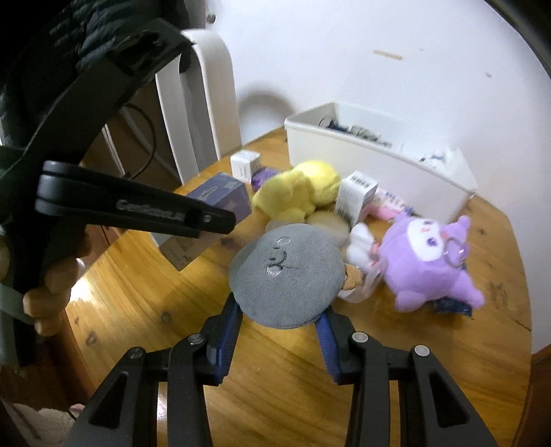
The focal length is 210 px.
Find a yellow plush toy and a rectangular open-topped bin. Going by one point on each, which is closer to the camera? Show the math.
Yellow plush toy: at (324, 177), depth ≈ 24.5 cm
Rectangular open-topped bin: at (416, 165), depth ≈ 21.2 cm
Depths: 21.2 < 24.5
Answer: rectangular open-topped bin
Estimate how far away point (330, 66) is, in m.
0.330
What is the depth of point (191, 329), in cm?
17.1
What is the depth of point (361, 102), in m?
0.364
